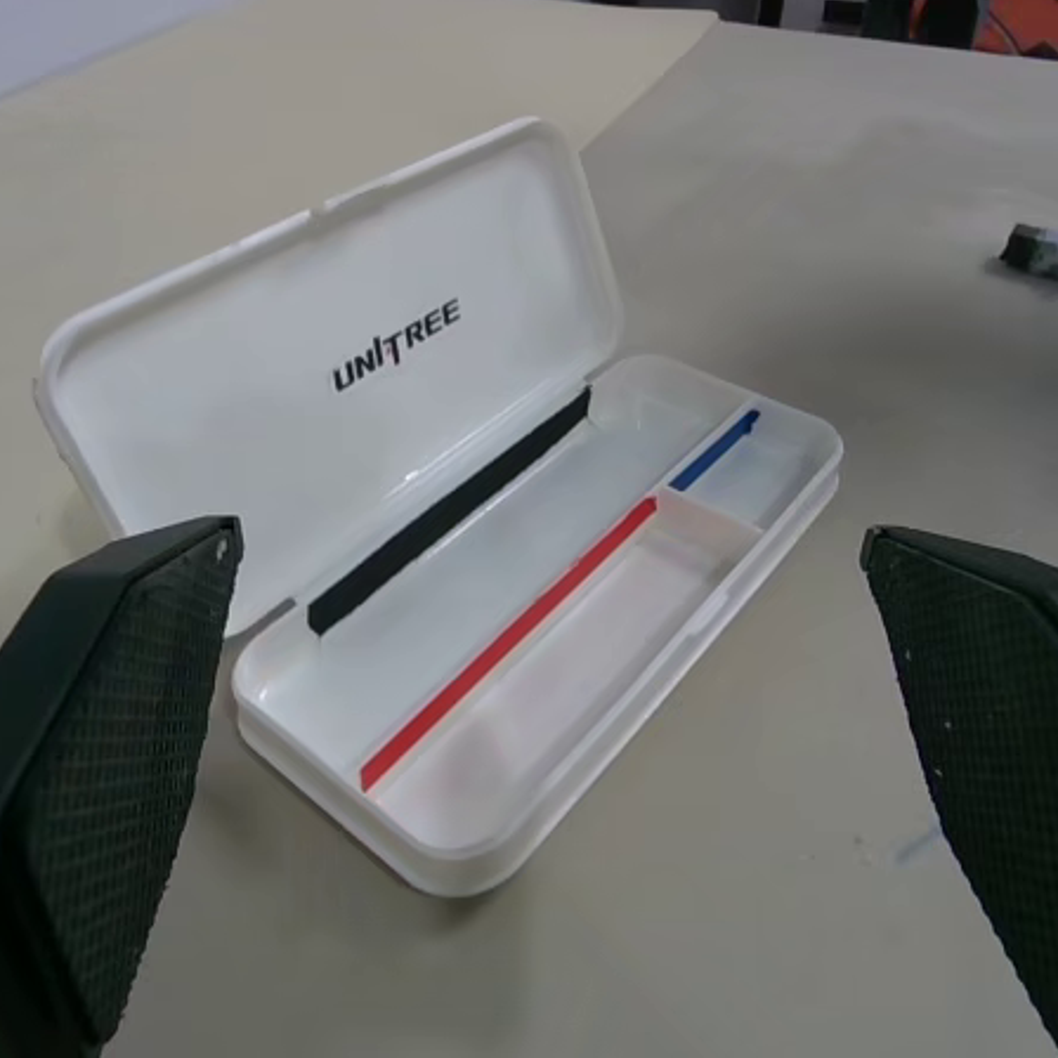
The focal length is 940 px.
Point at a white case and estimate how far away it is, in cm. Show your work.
Position in the image: (475, 693)
Edge pixels: (226, 248), (652, 707)
Size in pixels = sqrt((652 - 226)**2 + (707 - 248)**2) = 626 px
True size ~ 15.2 cm
Depth = focal length * true size / size in pixels = 940 * 15.2 / 626 = 22.8 cm
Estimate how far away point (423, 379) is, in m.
0.28
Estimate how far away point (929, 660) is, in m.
0.09
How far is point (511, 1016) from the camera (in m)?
0.19
